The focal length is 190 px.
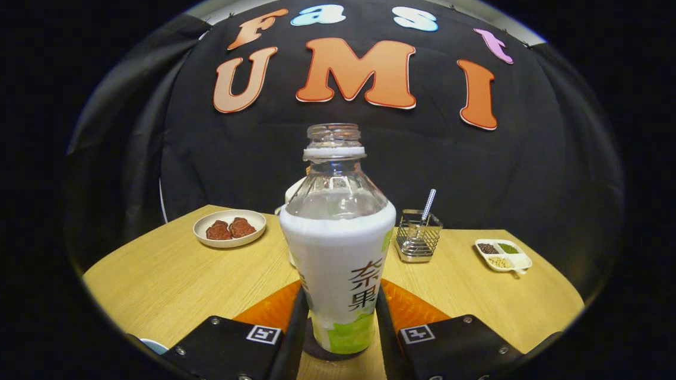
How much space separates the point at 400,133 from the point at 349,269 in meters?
0.484

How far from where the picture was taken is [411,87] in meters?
0.447

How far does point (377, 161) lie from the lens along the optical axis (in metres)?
0.515

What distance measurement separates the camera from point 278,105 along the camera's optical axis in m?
0.528

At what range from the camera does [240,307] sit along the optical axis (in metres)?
0.199

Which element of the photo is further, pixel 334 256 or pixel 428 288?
pixel 428 288

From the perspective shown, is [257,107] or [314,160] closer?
[314,160]

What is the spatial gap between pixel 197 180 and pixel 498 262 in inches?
40.72

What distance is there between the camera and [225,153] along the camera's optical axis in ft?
1.988

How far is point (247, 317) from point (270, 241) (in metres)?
0.306

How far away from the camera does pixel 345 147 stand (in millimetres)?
92

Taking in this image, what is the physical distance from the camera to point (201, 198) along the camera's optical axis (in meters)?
0.686

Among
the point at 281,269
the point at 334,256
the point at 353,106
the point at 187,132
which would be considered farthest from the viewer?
the point at 187,132

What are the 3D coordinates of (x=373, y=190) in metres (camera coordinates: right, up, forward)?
(0.018, 0.000, 0.096)

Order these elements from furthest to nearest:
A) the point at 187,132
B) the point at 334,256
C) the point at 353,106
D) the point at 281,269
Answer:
the point at 187,132 → the point at 353,106 → the point at 281,269 → the point at 334,256

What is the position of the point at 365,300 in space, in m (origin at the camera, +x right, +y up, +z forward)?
(0.016, -0.076, 0.098)

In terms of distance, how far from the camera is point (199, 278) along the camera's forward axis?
239mm

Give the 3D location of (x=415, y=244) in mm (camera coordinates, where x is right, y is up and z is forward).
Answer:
(147, -117, 336)

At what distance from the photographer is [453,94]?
1.406 ft

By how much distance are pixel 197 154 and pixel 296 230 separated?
0.814m

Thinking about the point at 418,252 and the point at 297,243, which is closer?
the point at 297,243

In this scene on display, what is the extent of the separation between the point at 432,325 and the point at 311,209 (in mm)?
88

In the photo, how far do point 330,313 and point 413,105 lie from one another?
21.53 inches
